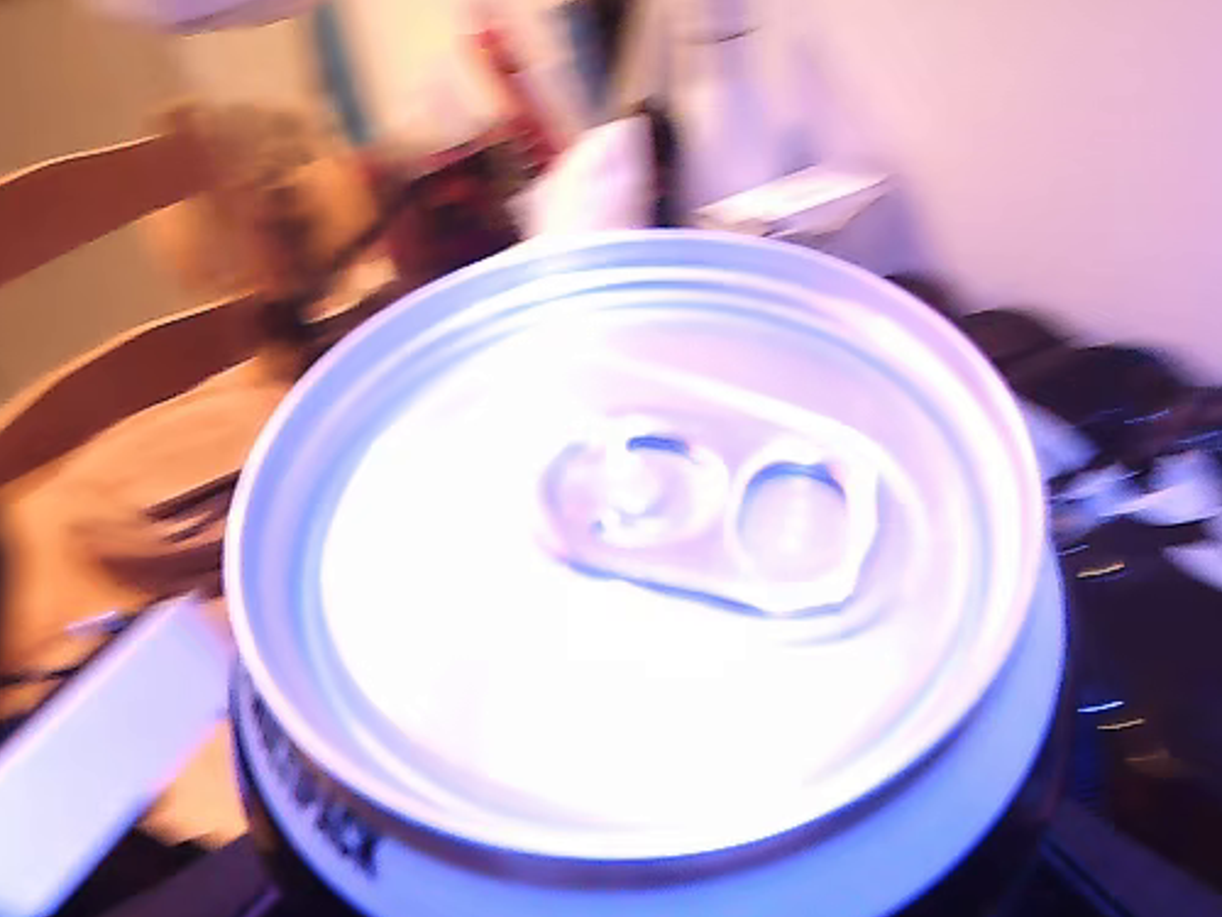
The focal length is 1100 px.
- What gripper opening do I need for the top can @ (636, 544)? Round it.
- It's about 6 cm across.
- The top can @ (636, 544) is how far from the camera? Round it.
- That's 8 cm.
